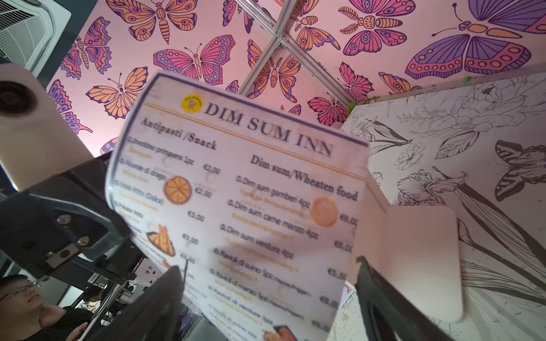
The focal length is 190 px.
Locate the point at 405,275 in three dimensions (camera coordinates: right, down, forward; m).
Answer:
(0.205, 0.150, 0.286)

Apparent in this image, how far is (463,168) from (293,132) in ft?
1.240

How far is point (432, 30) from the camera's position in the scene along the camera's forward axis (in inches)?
15.28

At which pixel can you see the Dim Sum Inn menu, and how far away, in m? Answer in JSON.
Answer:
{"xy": [242, 207], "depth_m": 0.092}

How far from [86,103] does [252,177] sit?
0.909 metres

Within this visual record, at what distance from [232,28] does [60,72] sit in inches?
24.13

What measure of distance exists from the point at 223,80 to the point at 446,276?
772mm

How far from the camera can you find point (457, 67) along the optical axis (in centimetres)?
41.5

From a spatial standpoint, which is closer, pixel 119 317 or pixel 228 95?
pixel 119 317

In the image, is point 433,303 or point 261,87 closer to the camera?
point 433,303

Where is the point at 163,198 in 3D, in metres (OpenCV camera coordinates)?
(-0.055, 0.015, 0.101)

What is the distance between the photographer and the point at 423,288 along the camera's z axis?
26.4 cm

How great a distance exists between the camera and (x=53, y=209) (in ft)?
0.431

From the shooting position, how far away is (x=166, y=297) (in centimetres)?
8.1

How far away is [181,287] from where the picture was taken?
0.096 meters

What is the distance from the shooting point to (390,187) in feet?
1.345

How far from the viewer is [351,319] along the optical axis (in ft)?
1.088
